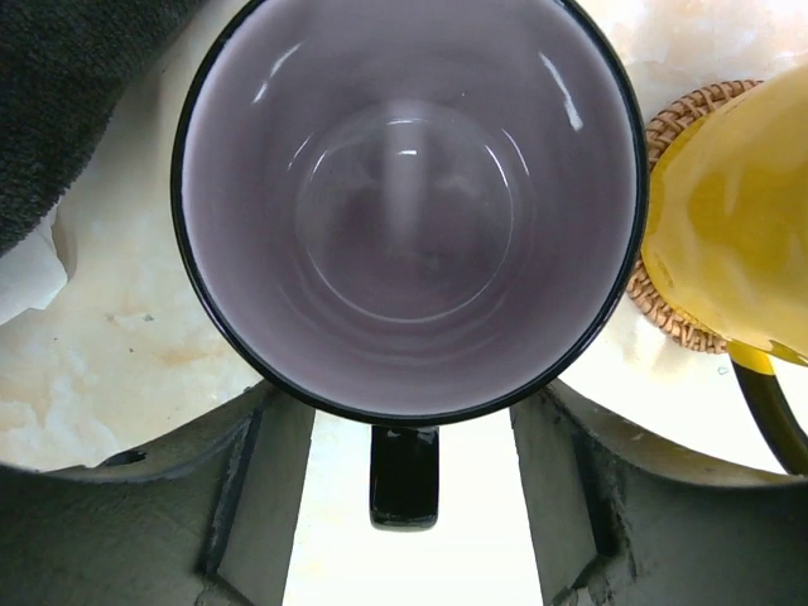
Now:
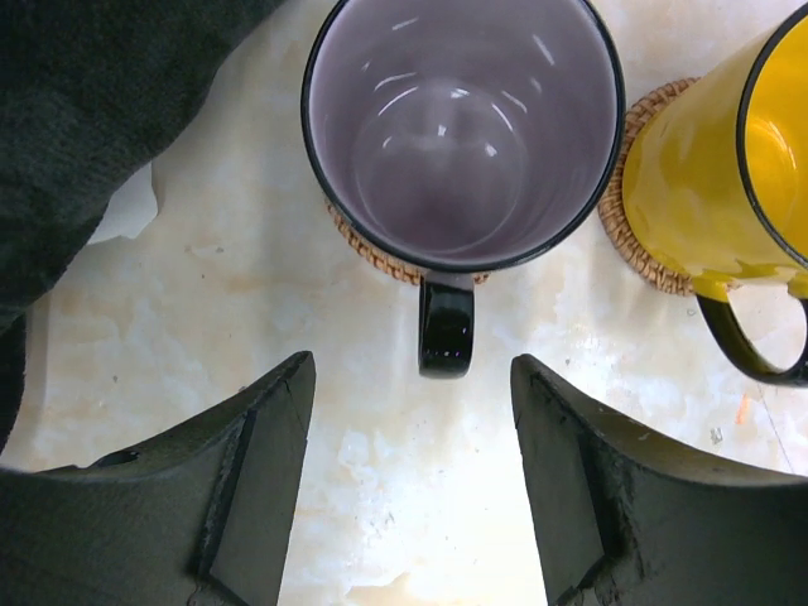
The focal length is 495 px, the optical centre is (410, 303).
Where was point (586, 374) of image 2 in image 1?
hidden
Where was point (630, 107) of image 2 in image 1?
[648, 121]
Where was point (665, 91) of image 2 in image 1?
[694, 100]
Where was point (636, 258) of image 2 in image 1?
[657, 311]
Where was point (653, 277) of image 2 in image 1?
[677, 332]
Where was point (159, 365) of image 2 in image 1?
[88, 454]
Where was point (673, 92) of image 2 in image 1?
[704, 102]
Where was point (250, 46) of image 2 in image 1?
[167, 63]
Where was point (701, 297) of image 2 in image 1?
[737, 365]
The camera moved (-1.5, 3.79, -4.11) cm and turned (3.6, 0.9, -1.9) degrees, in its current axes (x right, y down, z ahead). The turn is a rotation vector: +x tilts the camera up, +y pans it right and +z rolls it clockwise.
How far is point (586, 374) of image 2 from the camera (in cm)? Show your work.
Same point in image 1: hidden, so can't triangulate
Depth ≈ 23.3 cm
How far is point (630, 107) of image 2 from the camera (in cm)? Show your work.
Same point in image 1: (648, 121)
Lens distortion: small
With the camera's turn undone = (648, 121) rotated by (-3.6, -0.9, 1.9) degrees = (639, 164)
Disparity in y = 164 − 107 = 57 px
Pixels from centre = 164 − 303 = -139 px
Depth = (focal length × move down − pixels from centre × move ahead) / disparity = (495 × 3.79 − (-139) × (-4.11)) / 57 = (1876.05 − 571.29) / 57 = 1304.76 / 57 = 22.9 cm
